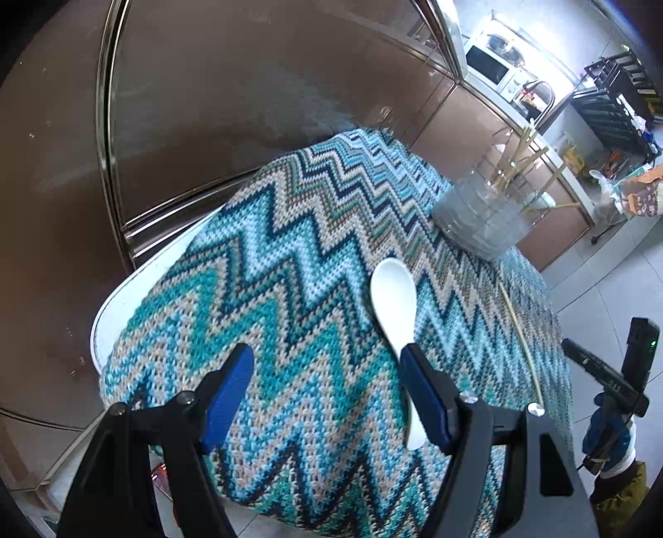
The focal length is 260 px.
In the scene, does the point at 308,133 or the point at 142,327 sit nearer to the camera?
the point at 142,327

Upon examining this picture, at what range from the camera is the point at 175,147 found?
0.17m

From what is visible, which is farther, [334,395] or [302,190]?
[302,190]

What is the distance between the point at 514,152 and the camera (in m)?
0.20

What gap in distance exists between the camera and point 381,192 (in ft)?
0.96

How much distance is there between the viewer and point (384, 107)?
0.45 meters

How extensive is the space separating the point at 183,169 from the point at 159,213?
1.86 inches

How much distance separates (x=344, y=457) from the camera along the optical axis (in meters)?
0.11

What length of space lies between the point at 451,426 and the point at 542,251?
4.353 ft

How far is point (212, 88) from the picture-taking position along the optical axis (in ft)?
0.48

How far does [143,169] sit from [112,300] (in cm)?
11.1

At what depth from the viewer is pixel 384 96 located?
0.40 meters

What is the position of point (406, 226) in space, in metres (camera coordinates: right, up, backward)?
(0.088, 0.058, -0.271)

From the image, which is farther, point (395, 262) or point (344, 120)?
point (344, 120)

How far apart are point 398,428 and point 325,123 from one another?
0.38m

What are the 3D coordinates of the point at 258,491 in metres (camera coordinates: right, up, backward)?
(-0.033, -0.101, -0.087)

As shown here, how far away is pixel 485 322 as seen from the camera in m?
0.24

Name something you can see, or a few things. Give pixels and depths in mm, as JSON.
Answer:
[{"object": "white spoon", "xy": [392, 302], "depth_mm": 177}, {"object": "zigzag-knit cloth", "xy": [290, 257], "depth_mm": 174}]
